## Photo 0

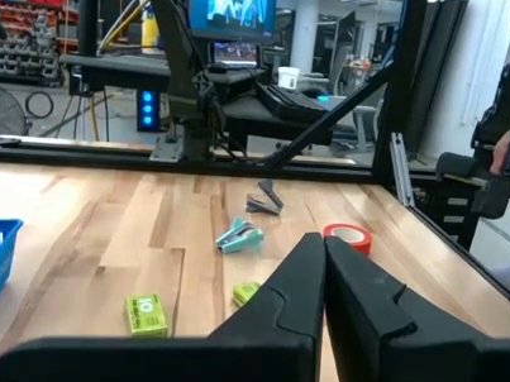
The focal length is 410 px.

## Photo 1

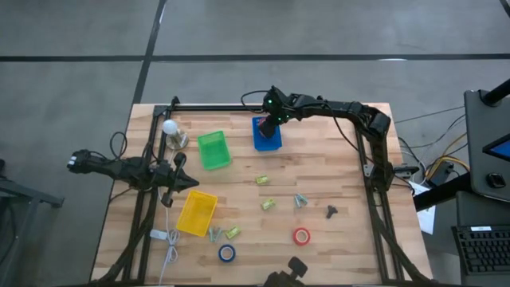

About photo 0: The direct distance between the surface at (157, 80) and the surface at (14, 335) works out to 29 inches.
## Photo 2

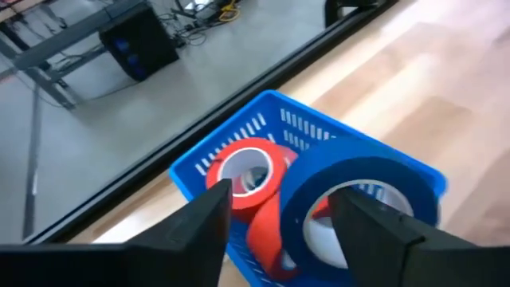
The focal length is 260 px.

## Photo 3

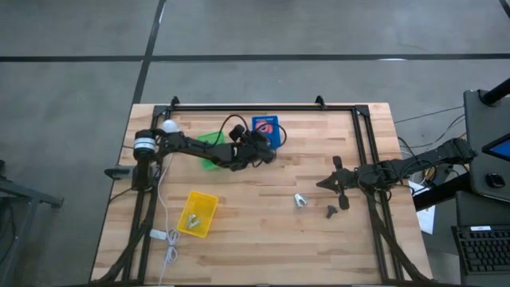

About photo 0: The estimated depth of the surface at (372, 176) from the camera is 32 inches.
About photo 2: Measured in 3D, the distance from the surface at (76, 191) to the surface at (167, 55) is 46 inches.
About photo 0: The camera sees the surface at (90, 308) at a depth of 15 inches.
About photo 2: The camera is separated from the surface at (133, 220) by 11 inches.
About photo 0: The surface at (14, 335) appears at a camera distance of 14 inches.
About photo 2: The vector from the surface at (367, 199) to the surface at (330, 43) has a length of 13 inches.
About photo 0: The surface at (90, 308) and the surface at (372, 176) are 23 inches apart.
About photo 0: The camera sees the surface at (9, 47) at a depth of 131 inches.
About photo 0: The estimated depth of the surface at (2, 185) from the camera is 24 inches.
